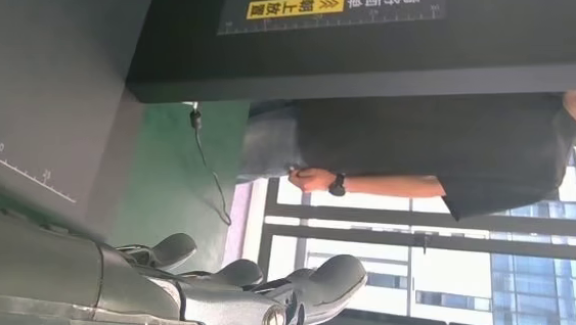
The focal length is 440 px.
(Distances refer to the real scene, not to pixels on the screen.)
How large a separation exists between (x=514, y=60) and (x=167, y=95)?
0.834ft

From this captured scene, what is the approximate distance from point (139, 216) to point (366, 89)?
0.793 ft

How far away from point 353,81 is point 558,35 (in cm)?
12.3

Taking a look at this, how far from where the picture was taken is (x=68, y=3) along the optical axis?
0.970 feet

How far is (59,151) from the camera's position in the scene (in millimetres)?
298

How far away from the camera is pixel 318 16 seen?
334mm

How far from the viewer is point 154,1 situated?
38.5cm

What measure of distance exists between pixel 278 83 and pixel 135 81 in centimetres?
12.5

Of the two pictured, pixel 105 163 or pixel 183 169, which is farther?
pixel 183 169

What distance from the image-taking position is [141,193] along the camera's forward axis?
410 millimetres

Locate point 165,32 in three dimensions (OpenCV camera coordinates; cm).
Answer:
(-10.6, -11.2, 36.8)

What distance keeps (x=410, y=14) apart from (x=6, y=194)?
29.5 cm

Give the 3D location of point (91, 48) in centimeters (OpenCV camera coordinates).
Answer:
(-15.0, -8.7, 32.0)

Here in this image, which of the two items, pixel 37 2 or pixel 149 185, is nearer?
pixel 37 2

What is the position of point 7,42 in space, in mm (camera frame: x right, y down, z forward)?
(-173, -74, 253)

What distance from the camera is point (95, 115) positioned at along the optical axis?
0.331 m

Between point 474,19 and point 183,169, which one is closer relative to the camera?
point 474,19

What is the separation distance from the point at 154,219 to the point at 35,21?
0.746 feet

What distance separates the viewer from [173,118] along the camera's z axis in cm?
45.4

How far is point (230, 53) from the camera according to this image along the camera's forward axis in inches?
13.49

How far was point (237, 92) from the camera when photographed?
346 mm
